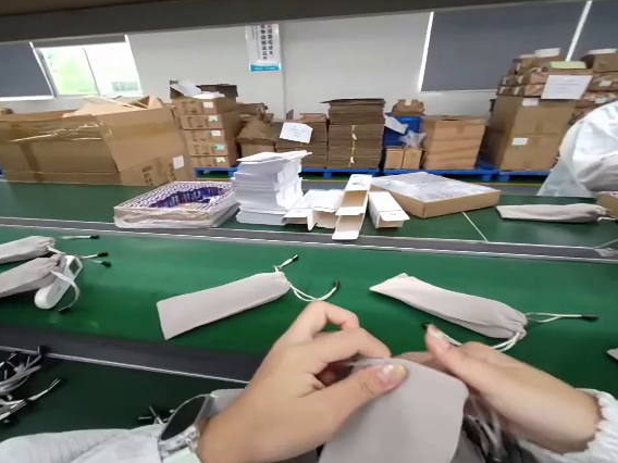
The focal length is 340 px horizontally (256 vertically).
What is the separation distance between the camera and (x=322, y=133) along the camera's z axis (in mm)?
3195

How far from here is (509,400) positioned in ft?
0.63

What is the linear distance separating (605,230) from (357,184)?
20.09 inches

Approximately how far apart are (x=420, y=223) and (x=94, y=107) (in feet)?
4.08

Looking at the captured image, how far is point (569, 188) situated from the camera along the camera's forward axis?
1026 millimetres

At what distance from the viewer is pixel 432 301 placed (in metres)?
0.45

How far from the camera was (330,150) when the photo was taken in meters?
3.24

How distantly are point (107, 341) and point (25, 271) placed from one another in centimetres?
19.1

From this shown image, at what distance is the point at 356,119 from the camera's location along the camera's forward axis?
309.0 centimetres

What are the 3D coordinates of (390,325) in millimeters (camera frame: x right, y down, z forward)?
(102, 157, 445)

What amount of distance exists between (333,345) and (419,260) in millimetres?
434

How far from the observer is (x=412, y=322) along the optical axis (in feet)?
1.47

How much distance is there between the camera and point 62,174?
3.813 feet

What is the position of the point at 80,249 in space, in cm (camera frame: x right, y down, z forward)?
(-45.1, 4.7, 64.4)

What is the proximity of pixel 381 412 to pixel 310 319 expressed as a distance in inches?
2.89

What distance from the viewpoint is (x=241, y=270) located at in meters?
0.57

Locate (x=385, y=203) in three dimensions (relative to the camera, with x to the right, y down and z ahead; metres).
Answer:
(0.165, -0.081, 0.742)
